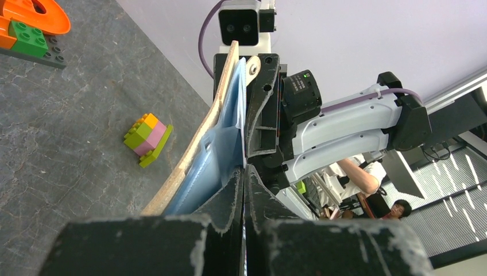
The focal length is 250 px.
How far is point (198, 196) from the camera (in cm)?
10.7
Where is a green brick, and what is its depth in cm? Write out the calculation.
Pixel: (31, 45)
Opposite edges: (24, 53), (31, 27)
Size in pixels = √((31 - 24)² + (53 - 27)²) = 27 px
Actual size ≈ 3.5 cm
Depth = focal length · actual size / size in pixels = 250 · 3.5 / 27 = 32.4 cm
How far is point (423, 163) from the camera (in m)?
4.255
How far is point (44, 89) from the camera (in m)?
0.315
